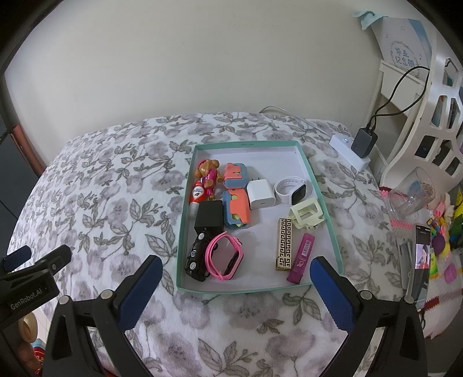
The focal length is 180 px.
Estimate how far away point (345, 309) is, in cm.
6.1
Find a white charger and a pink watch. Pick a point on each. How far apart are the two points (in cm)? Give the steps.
White charger: pixel (261, 195), depth: about 28.4 cm
Pink watch: pixel (235, 261), depth: about 23.5 cm
Offset in the image plane: about 10.0 cm
Depth offset = 28.4 - 23.5 = 4.9 cm
Distance = sqrt(offset in the image plane^2 + depth offset^2) = sqrt(10.0^2 + 4.9^2) = 11.1 cm
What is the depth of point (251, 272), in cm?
24.1
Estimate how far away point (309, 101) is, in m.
0.470
